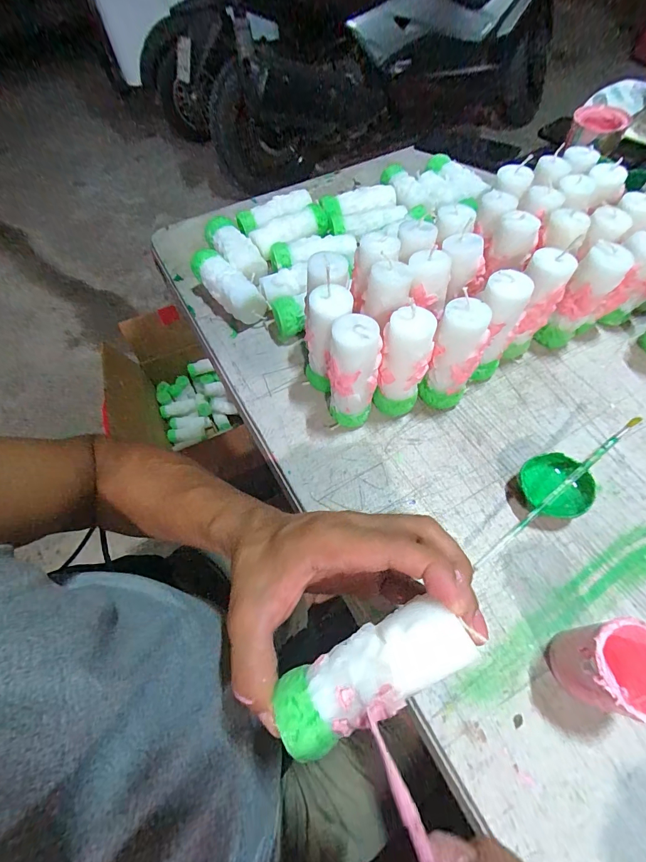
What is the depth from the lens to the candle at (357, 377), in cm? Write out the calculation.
Opposite edges: (360, 314), (343, 427)
True size parallel to the image plane ≈ 10.0 cm
Size in pixels = √((360 − 343)² + (427 − 314)²) = 114 px
Focal length ≈ 370 px
Distance = focal length × true size / size in pixels = 370 × 10.0 / 114 = 32.5 cm
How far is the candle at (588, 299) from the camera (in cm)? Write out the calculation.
Opposite edges: (621, 245), (541, 345)
True size parallel to the image plane ≈ 12.7 cm
Size in pixels = √((621 − 541)² + (345 − 245)²) = 128 px
Distance = focal length × true size / size in pixels = 370 × 12.7 / 128 = 36.7 cm
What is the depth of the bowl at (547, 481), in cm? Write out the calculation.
Opposite edges: (516, 486), (596, 486)
True size parallel to the image plane ≈ 6.6 cm
Size in pixels = 596 − 516 = 80 px
Distance = focal length × true size / size in pixels = 370 × 6.6 / 80 = 30.5 cm
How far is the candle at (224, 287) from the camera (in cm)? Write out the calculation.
Opposite edges: (195, 253), (262, 320)
True size parallel to the image plane ≈ 11.1 cm
Size in pixels = √((262 − 195)² + (320 − 253)²) = 95 px
Distance = focal length × true size / size in pixels = 370 × 11.1 / 95 = 43.2 cm
